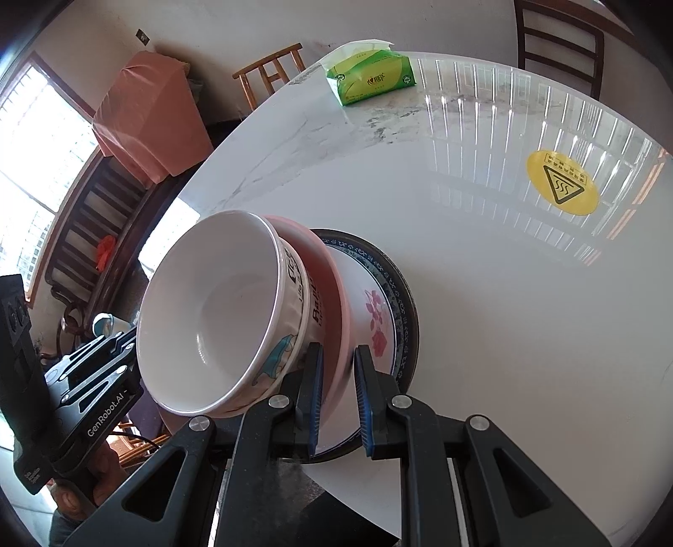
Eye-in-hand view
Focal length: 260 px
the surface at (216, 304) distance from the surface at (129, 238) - 222.6 cm
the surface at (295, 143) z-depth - 35.2 cm
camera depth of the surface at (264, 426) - 6.6 cm
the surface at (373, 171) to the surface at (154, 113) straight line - 197.5 cm
